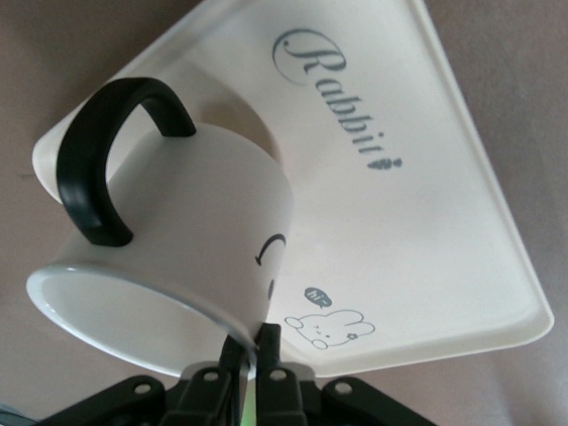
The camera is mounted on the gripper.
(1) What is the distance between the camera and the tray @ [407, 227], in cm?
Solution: about 23.3 centimetres
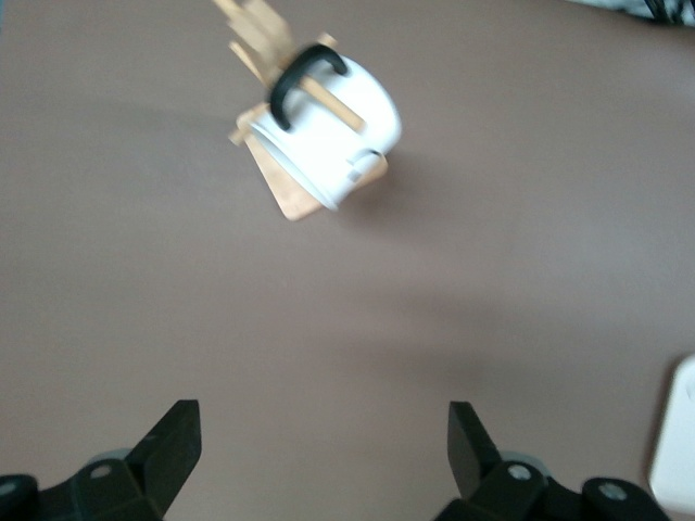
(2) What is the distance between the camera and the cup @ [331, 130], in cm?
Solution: about 30.7 centimetres
